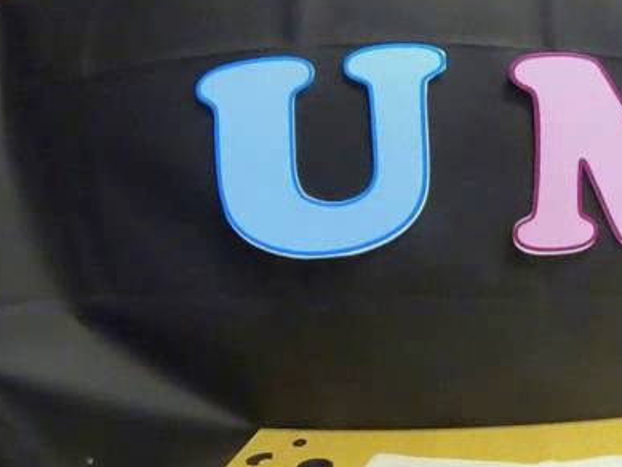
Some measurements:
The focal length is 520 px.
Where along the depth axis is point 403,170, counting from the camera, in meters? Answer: around 0.642 m
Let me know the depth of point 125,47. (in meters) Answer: around 0.728 m
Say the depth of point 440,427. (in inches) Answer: around 29.3 in
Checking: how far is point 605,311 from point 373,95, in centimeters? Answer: around 46.0 cm
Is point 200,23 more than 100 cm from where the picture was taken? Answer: no
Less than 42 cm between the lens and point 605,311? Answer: no
